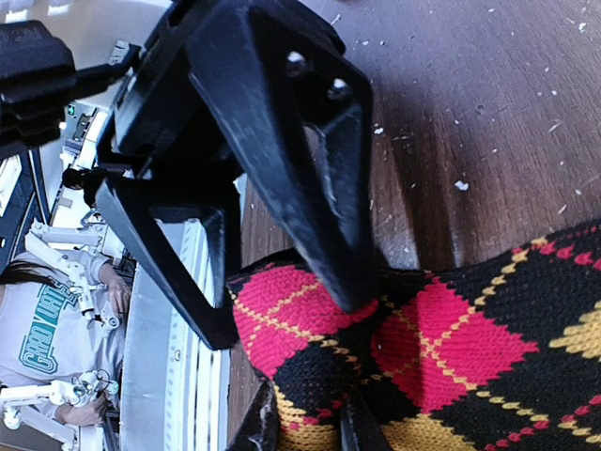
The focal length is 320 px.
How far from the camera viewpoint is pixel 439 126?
0.10 meters

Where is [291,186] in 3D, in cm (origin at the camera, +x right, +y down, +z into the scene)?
(-0.3, -0.8, 6.8)

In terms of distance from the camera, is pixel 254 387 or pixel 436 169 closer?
pixel 436 169

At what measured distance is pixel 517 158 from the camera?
0.07m

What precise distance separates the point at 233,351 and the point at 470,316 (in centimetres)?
15.1

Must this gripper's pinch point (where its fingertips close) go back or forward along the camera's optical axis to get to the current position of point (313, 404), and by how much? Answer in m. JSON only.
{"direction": "back", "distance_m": 0.026}

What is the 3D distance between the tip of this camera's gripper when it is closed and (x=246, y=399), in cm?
8.1

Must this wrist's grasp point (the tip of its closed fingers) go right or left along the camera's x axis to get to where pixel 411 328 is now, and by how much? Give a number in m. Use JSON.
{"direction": "right", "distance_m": 0.026}

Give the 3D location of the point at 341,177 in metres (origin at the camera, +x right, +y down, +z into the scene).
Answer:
(0.011, -0.014, 0.096)

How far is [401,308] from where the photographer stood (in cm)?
8.1

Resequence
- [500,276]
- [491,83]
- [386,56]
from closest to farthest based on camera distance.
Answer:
1. [500,276]
2. [491,83]
3. [386,56]

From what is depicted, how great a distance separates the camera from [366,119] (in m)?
0.10

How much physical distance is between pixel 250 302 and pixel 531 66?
11.4 cm

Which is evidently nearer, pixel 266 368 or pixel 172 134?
pixel 266 368

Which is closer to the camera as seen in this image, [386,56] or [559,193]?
[559,193]

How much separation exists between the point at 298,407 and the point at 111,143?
119mm

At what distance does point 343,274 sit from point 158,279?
0.222 feet

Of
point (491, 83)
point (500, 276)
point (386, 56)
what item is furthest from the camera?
point (386, 56)

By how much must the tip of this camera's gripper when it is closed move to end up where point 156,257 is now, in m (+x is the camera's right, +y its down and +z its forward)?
(-0.053, -0.043, 0.010)

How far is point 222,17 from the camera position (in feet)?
0.21

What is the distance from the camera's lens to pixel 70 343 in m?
0.76

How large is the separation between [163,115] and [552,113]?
118mm

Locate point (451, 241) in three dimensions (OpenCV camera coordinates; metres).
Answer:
(0.044, 0.005, 0.088)

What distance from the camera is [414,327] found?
0.252 feet

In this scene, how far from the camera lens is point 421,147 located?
10.7cm

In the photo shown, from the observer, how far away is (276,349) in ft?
0.26

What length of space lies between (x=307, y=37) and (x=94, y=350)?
3.506ft
